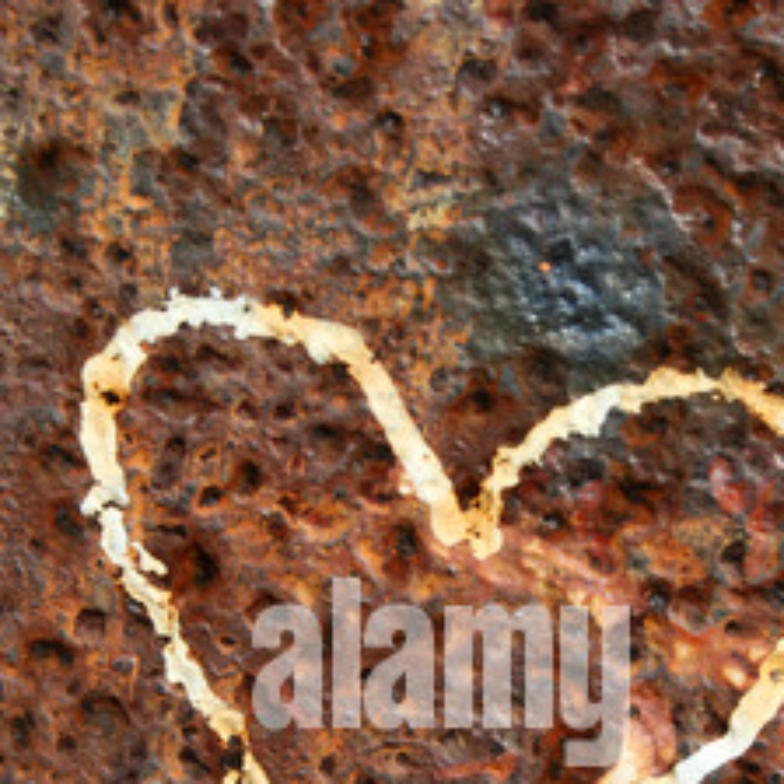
In camera coordinates, the heart shape located at (453, 526) has a depth of 435 mm.
